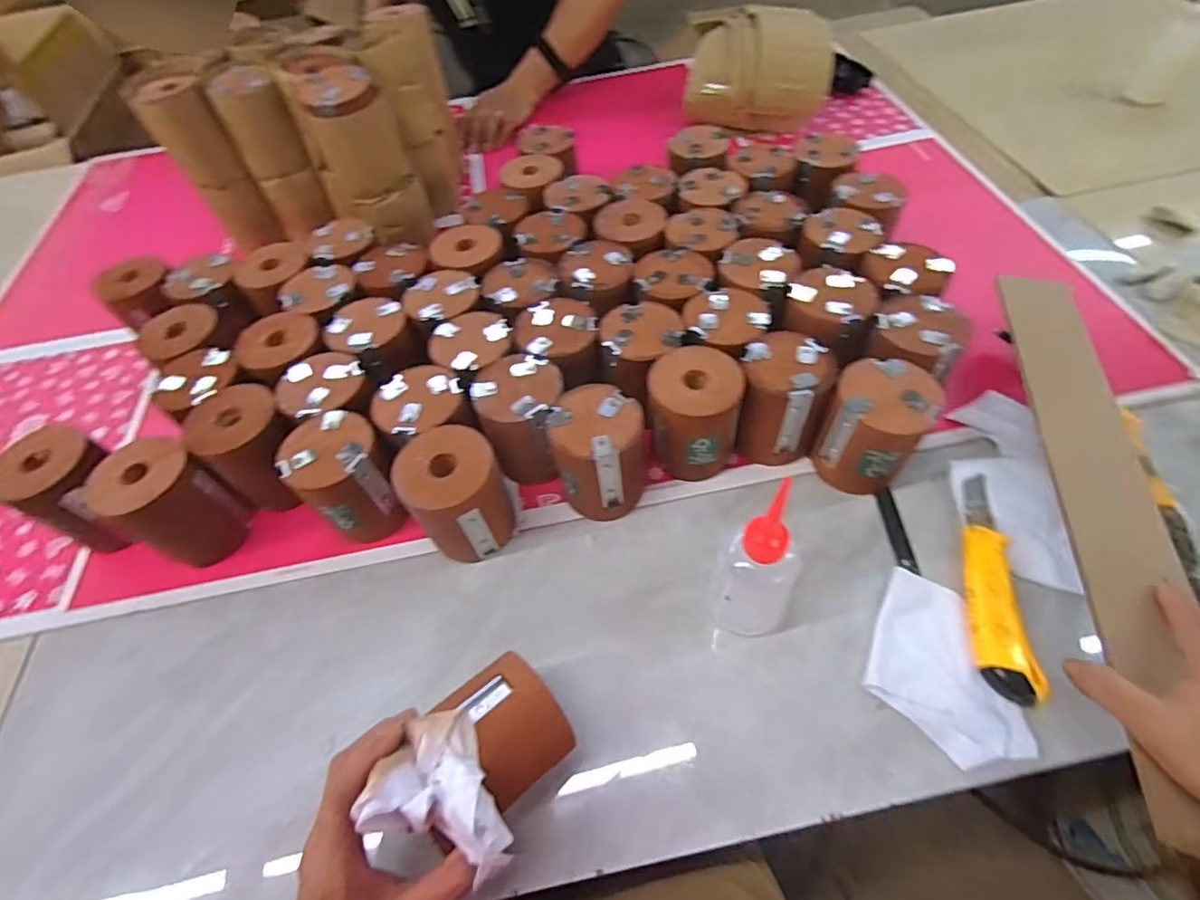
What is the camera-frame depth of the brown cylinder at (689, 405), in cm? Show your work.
Edges: (695, 345), (695, 481)
Physical size parallel to the image plane ≈ 12.3 cm
Apparent size = 481 - 345 = 136 px
Focal length ≈ 560 px
Distance from the camera = focal length · physical size / apparent size = 560 · 12.3 / 136 = 50.6 cm
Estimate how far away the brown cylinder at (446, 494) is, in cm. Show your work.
Edges: (422, 433), (492, 555)
Physical size parallel to the image plane ≈ 12.2 cm
Apparent size = √((492 - 422)² + (555 - 433)²) = 141 px
Distance from the camera = focal length · physical size / apparent size = 560 · 12.2 / 141 = 48.5 cm
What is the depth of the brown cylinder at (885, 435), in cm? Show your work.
Edges: (903, 360), (853, 494)
Physical size parallel to the image plane ≈ 12.5 cm
Apparent size = √((903 - 853)² + (494 - 360)²) = 143 px
Distance from the camera = focal length · physical size / apparent size = 560 · 12.5 / 143 = 49.0 cm
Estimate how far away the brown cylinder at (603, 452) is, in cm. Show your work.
Edges: (596, 383), (596, 521)
Physical size parallel to the image plane ≈ 12.2 cm
Apparent size = 521 - 383 = 138 px
Distance from the camera = focal length · physical size / apparent size = 560 · 12.2 / 138 = 49.5 cm
